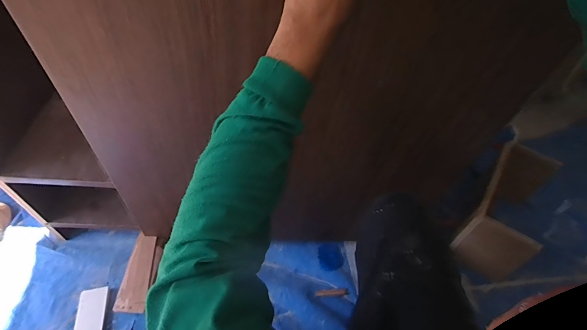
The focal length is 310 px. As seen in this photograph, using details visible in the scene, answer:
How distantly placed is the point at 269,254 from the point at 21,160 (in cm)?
67.8

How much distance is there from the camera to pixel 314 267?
3.155ft

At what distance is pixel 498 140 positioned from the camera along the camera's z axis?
1069 millimetres

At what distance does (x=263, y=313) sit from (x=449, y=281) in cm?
39.6

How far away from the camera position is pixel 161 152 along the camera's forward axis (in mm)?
628

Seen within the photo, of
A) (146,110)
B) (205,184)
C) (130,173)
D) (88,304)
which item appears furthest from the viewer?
(88,304)

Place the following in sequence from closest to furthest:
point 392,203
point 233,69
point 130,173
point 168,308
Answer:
point 168,308 < point 233,69 < point 392,203 < point 130,173

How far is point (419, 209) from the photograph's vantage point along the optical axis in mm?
652

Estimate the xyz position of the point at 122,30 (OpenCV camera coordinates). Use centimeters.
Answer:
(-23.6, -18.6, 42.7)

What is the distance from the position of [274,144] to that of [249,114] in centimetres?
3.7

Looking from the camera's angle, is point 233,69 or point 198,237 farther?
point 233,69

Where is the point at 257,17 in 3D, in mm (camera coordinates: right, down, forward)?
(-50, -201, 422)

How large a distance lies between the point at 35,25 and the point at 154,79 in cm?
15.5

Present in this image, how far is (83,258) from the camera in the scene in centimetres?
93.2

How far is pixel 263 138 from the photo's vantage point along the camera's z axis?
0.29 m

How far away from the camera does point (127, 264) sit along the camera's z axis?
0.93m

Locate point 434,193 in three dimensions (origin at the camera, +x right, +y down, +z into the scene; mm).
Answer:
(490, 98, 1075)

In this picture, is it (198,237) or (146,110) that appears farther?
(146,110)

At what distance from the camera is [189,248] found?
267 mm

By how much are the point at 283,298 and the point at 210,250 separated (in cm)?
68.2

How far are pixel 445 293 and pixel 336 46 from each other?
1.446ft

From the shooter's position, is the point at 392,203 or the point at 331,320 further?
the point at 331,320

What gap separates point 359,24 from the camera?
17.17 inches
